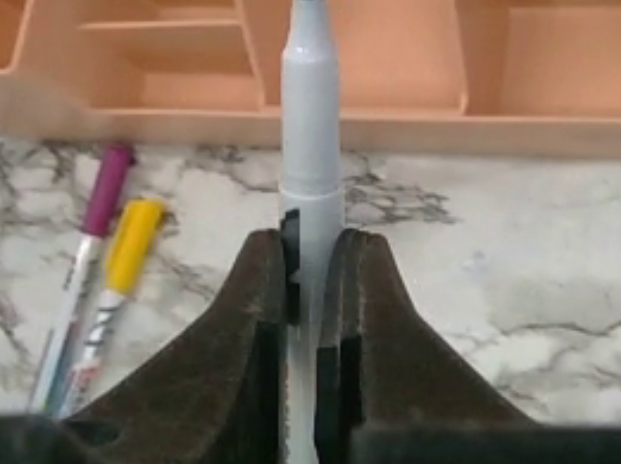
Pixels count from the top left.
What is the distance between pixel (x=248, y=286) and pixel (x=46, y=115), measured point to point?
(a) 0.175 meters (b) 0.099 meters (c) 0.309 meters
c
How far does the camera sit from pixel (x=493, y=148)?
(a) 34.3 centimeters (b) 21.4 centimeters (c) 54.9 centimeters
a
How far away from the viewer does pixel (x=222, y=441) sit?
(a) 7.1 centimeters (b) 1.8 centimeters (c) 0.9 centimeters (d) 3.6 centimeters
a
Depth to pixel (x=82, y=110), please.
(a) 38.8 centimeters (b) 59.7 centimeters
a
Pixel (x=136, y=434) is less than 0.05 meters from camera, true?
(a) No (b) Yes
a
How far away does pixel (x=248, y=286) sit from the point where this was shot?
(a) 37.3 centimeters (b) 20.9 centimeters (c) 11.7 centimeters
c
